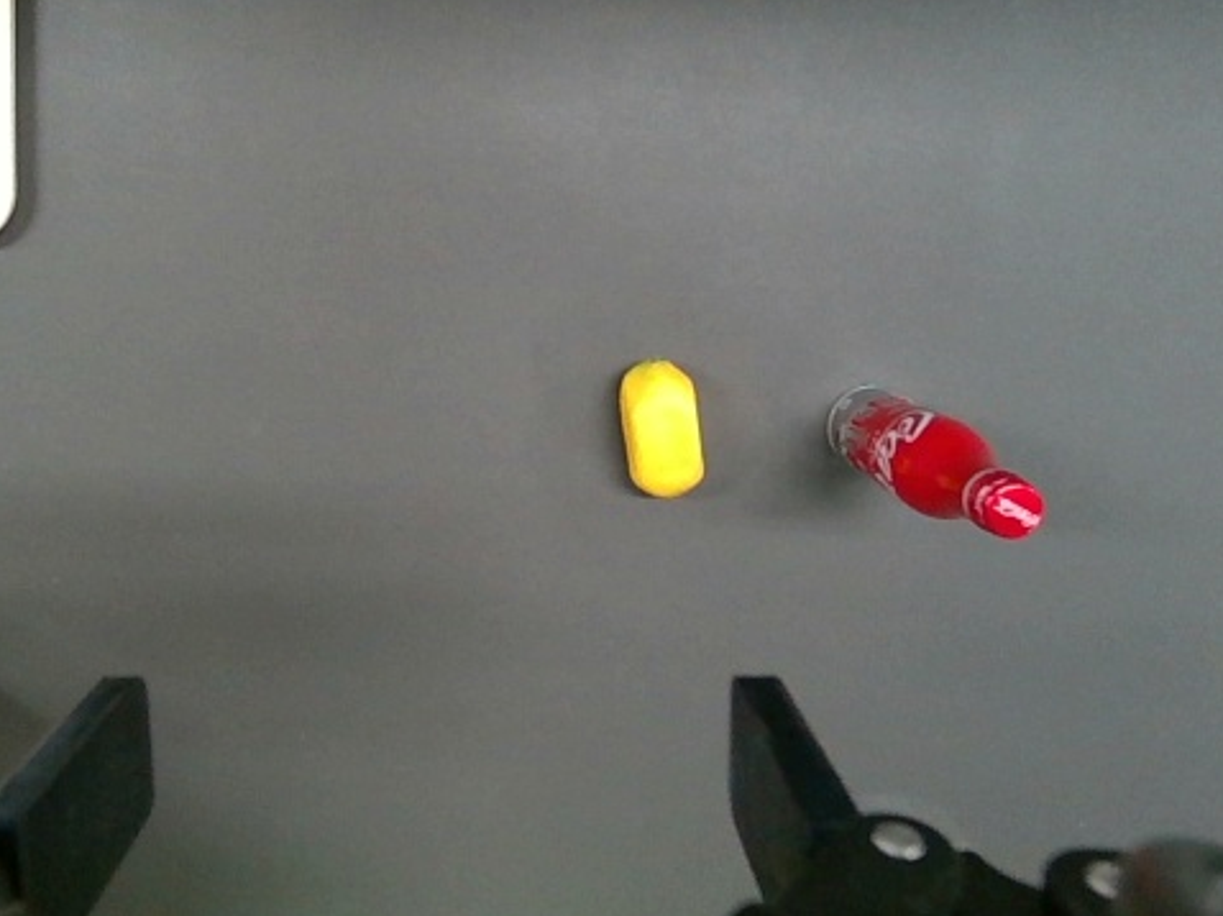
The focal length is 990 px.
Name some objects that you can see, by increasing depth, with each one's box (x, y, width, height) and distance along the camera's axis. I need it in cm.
1. red soda bottle: [826, 386, 220, 154], 47.5 cm
2. yellow block: [619, 361, 85, 138], 56.4 cm

